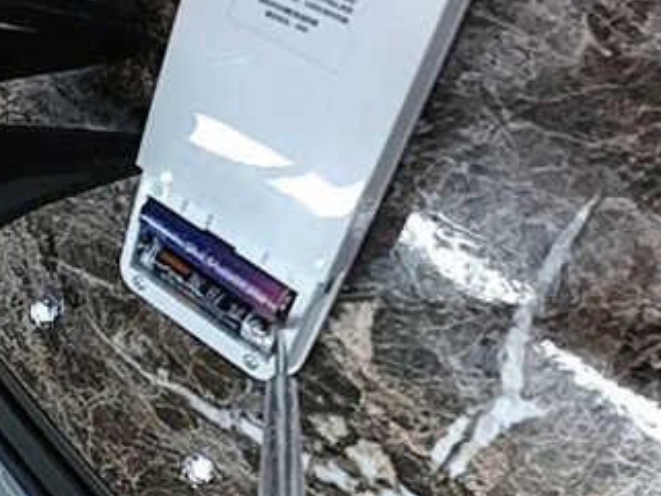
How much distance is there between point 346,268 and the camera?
151 mm

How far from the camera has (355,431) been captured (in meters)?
0.169

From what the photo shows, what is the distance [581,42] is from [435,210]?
0.150 feet

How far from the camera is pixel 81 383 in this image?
0.773 feet

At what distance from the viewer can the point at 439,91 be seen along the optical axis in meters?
0.139

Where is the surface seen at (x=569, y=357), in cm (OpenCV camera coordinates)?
(4.8, 2.1, 13.4)

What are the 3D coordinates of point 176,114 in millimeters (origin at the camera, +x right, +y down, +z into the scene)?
(-35, -30, 155)

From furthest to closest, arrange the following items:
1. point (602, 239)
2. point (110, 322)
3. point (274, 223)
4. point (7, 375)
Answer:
point (7, 375) → point (110, 322) → point (274, 223) → point (602, 239)

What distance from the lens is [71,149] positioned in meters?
0.150

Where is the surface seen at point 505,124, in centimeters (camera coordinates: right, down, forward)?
(3.4, -2.4, 13.2)

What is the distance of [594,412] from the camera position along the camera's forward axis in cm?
13.3

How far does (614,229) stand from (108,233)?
147mm

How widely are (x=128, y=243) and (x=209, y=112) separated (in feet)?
0.147

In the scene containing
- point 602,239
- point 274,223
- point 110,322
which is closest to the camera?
point 602,239

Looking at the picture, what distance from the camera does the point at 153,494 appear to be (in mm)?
226

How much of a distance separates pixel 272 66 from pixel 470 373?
76 mm

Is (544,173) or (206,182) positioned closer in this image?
(544,173)

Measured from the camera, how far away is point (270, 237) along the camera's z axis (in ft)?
0.494

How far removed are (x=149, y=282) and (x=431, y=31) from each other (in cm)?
9.6

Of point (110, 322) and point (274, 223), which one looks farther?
point (110, 322)

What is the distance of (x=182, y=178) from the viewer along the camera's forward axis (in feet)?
0.521

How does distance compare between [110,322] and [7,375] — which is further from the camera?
[7,375]

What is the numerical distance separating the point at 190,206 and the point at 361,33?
0.193 ft
